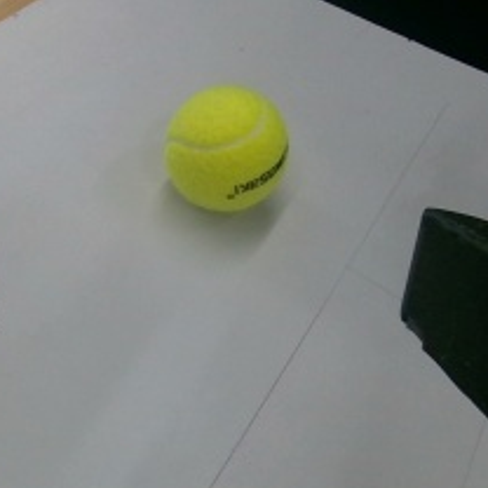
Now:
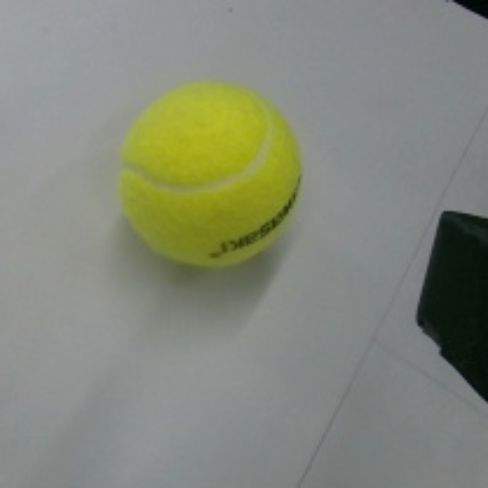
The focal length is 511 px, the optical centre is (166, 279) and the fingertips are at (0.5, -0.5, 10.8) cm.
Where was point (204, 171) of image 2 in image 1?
[222, 136]
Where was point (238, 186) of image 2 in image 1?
[244, 145]
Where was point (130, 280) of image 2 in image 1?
[171, 224]
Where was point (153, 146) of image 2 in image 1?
[189, 123]
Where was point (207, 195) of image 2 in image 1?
[224, 152]
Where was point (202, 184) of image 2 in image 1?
[221, 144]
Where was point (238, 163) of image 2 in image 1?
[244, 130]
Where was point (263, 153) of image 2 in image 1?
[261, 125]
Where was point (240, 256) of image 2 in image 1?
[248, 201]
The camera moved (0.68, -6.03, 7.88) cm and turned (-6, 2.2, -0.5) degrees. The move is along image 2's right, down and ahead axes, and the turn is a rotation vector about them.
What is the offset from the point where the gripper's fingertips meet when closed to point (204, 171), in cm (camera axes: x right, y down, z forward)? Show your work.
Match in image 1: (222, 136)
Lens distortion: small
Without the rotation = (222, 136) rotated by (6, -2.2, 0.5) degrees = (205, 77)
Parallax in y = 77 - 171 = -94 px
Pixels from centre = 77 - 279 = -202 px
Depth = (focal length * move down - pixels from centre * move ahead) / parallax = (511 * (-6.03) - (-202) * 7.88) / (-94) = (-3081.33 - (-1591.76)) / (-94) = -1489.57 / (-94) = 15.8 cm
Right of the camera = (x - centre x) * depth / focal length = (204 - 166) * 15.8 / 511 = 1.2 cm
Down from the camera = (y - centre y) * depth / focal length = (171 - 279) * 15.8 / 511 = -3.3 cm
Offset = (right, down, depth) - fingertips = (1.2, -3.3, 15.8) - (0.5, -0.5, 10.8) = (0.7, -2.8, 5.0) cm
Between the fingers? no
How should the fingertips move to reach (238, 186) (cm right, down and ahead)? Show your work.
Match in image 1: (244, 145)
Lens distortion: small
Without the rotation = (244, 145) rotated by (6, -2.2, 0.5) degrees = (228, 87)
Parallax in y = 87 - 186 = -99 px
Pixels from centre = 87 - 279 = -192 px
Depth = (focal length * move down - pixels from centre * move ahead) / parallax = (511 * (-6.03) - (-192) * 7.88) / (-99) = (-3081.33 - (-1512.96)) / (-99) = -1568.37 / (-99) = 15.8 cm
Right of the camera = (x - centre x) * depth / focal length = (238 - 166) * 15.8 / 511 = 2.2 cm
Down from the camera = (y - centre y) * depth / focal length = (186 - 279) * 15.8 / 511 = -2.9 cm
Offset = (right, down, depth) - fingertips = (2.2, -2.9, 15.8) - (0.5, -0.5, 10.8) = (1.7, -2.4, 5.0) cm
Between the fingers? no
